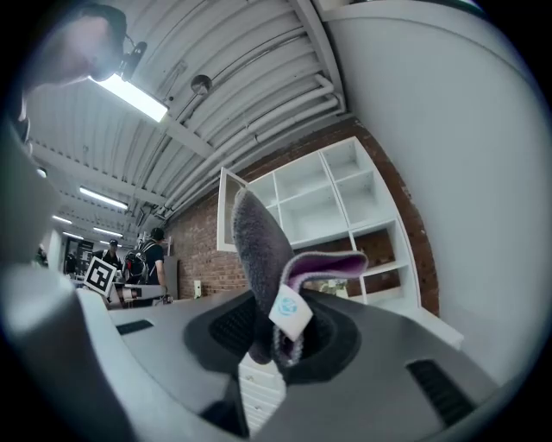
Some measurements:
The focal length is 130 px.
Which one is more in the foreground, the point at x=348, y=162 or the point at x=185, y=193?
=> The point at x=348, y=162
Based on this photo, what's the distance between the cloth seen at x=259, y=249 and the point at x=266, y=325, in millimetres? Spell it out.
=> Sixty-two millimetres
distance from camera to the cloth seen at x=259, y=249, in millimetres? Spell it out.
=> Ninety-eight millimetres
